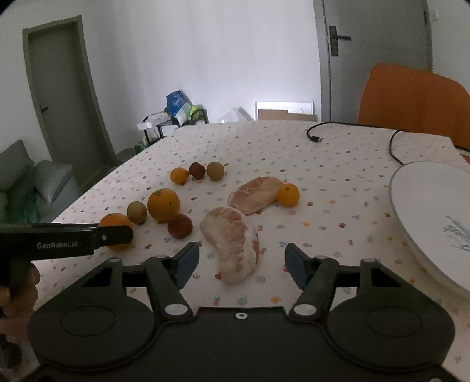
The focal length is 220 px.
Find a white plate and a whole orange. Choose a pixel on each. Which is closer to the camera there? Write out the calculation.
White plate: pixel (429, 194), depth ≈ 19.3 cm
Whole orange: pixel (164, 204), depth ≈ 23.6 cm
Depths: 19.3 < 23.6
Closer to the camera: white plate
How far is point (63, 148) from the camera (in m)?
1.845
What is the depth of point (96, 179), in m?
2.202
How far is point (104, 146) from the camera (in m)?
2.351
